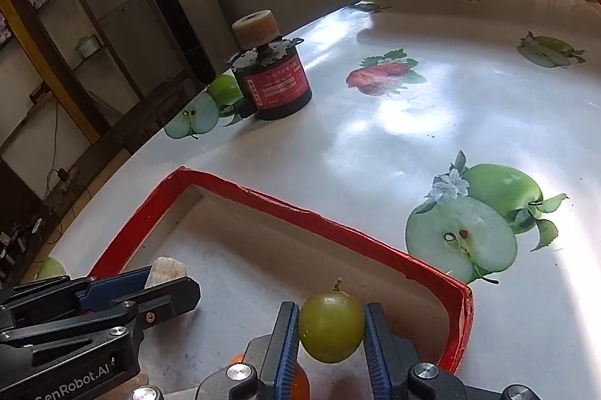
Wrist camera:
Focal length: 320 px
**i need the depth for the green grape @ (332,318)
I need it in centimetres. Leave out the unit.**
10.8

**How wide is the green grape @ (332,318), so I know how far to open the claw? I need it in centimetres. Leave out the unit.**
2.7

